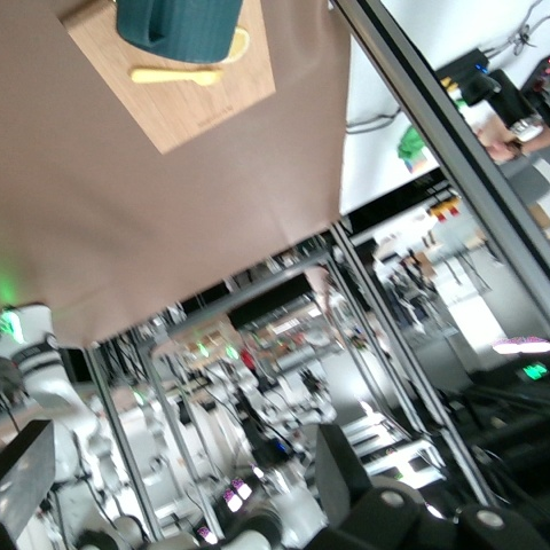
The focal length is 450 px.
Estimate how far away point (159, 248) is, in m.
1.282
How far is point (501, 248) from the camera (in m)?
0.540
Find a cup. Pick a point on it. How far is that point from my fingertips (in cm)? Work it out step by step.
Where the fingertips would meet: pixel (186, 447), depth ≈ 16.4 cm
Cup: pixel (177, 21), depth ≈ 24.1 cm
Ahead = object depth − fingertip depth = 24.1 − 16.4 = 7.7 cm
Right of the fingertips ≈ -1.0 cm
Down from the fingertips ≈ -20.4 cm
Distance = √(ahead² + right² + down²) = √(7.7² + (-1.0)² + (-20.4)²) = 21.8 cm
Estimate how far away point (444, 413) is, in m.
1.575
